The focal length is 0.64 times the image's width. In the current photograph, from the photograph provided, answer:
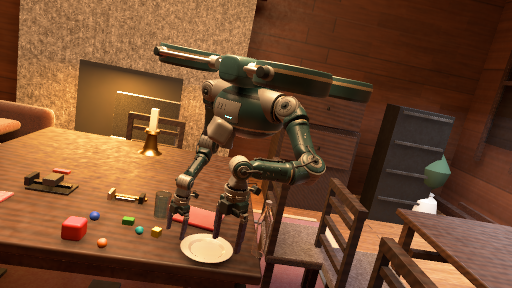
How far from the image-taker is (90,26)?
149.78 inches

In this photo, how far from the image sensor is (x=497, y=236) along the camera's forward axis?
2.19m

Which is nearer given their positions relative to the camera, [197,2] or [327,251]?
[327,251]

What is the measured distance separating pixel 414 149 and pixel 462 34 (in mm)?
1933

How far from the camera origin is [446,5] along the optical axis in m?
4.46

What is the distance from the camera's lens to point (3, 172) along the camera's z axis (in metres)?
1.71

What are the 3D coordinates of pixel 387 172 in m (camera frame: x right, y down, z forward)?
(1.602, 0.347, 4.025)

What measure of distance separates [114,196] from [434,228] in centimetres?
192.2

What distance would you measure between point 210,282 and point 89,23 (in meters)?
3.61

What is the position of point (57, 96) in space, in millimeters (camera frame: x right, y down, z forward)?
(-2380, -570, 3960)

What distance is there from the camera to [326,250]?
1.95 metres

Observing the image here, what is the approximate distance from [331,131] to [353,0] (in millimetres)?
1867

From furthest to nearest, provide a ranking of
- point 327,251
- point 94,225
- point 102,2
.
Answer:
point 102,2
point 327,251
point 94,225

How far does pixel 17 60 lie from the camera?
4253mm

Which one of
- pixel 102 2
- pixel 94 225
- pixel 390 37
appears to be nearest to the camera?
pixel 94 225

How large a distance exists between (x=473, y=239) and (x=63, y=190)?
2.36m

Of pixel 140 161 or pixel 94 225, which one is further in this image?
pixel 140 161

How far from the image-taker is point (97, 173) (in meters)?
1.94

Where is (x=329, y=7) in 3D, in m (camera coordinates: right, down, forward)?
(0.971, -1.803, 4.363)

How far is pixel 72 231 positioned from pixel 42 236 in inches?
4.81

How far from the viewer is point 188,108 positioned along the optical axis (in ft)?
13.45

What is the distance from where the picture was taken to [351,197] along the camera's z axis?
1.77m

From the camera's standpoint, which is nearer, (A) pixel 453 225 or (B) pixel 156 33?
(A) pixel 453 225
